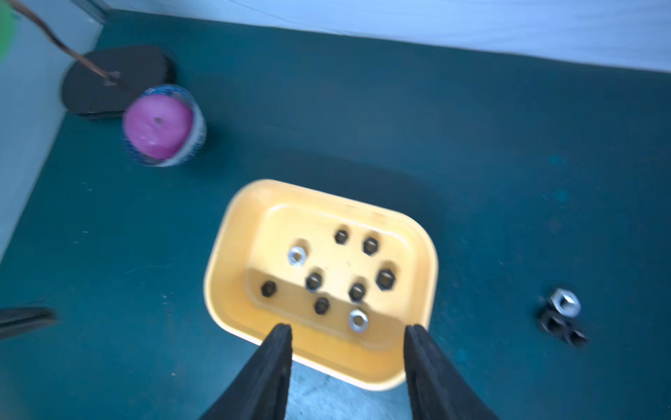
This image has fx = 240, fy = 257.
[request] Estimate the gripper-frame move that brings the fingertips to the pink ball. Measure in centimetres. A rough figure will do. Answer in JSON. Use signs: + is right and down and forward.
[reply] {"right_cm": -24, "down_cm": -5, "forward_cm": 26}
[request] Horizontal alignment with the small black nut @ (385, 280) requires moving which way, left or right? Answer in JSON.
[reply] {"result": "right"}
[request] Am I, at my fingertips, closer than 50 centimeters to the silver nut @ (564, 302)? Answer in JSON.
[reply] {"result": true}
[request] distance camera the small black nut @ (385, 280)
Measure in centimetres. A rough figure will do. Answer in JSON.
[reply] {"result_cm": 30}
